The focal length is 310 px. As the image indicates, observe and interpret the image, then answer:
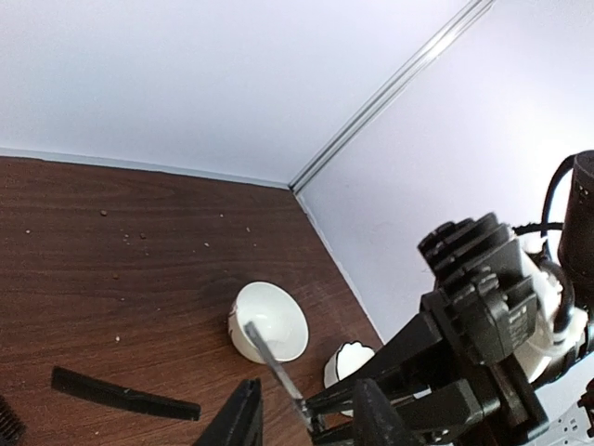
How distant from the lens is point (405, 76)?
67.0 centimetres

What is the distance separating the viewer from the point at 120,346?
298 mm

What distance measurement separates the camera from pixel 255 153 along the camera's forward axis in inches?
26.75

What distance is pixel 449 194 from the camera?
2.059 ft

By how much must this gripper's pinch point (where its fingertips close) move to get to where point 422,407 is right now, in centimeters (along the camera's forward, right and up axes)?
(2.2, 5.0, -2.4)

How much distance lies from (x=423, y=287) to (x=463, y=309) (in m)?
0.639

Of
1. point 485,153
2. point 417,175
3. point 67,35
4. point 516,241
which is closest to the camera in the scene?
point 516,241

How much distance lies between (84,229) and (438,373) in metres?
0.429

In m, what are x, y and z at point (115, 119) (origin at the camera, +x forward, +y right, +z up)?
(0.415, -0.303, 0.180)

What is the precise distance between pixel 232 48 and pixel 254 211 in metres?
0.328

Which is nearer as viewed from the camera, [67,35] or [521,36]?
[67,35]

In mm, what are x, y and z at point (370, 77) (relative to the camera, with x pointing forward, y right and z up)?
(652, 152, 357)

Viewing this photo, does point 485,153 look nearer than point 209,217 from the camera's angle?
No

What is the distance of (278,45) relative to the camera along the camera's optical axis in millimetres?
470

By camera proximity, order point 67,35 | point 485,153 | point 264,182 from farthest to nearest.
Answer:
1. point 264,182
2. point 485,153
3. point 67,35

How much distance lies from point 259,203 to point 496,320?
2.079ft

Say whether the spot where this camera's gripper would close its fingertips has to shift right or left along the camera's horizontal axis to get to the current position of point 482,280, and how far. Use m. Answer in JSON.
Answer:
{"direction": "right", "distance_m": 0.042}

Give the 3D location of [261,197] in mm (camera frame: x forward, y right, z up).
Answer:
(696, -99, 78)

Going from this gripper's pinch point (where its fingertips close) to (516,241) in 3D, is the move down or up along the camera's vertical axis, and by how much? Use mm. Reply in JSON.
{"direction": "up", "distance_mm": 51}

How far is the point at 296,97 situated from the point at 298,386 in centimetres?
53.3

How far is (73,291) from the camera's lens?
0.294m

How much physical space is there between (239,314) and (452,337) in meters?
0.340

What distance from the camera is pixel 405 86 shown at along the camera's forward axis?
2.255 feet

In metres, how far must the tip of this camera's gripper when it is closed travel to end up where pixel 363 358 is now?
0.462

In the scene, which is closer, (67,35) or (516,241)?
(516,241)

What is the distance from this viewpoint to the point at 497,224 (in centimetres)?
7.3

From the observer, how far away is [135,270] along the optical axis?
0.374m
